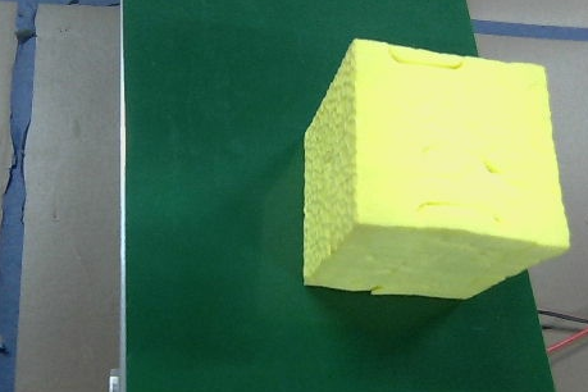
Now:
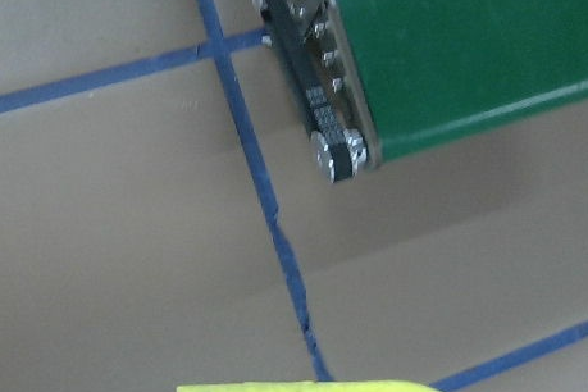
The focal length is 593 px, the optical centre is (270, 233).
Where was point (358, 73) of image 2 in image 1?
out of view
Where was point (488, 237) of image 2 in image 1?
out of view
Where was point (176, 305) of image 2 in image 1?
out of view
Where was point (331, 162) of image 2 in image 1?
out of view
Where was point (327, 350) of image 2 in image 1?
out of view
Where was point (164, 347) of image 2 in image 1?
out of view
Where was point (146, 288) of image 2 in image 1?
out of view
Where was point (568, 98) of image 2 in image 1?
out of view
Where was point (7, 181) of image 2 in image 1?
out of view
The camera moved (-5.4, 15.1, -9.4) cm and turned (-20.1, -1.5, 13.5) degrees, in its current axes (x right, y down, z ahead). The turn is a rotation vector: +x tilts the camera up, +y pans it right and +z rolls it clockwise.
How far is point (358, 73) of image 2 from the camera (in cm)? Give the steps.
Same point in image 1: out of view, so can't triangulate
Depth by eye ≈ 28.9 cm
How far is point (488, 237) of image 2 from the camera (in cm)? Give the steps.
Same point in image 1: out of view, so can't triangulate
Depth by eye ≈ 37.2 cm
